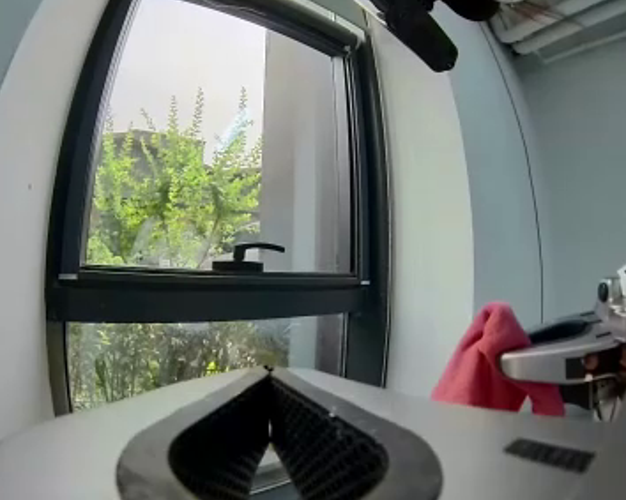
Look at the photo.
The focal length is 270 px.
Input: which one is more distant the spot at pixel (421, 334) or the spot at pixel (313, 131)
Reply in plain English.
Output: Farther: the spot at pixel (313, 131)
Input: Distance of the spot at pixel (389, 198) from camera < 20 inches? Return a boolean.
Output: false
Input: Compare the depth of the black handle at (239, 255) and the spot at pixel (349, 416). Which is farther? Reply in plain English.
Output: The black handle at (239, 255) is the more distant one.
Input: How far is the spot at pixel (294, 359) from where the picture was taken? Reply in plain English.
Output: Around 29.3 inches.
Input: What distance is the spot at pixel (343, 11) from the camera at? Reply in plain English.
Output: The depth is 26.5 inches.
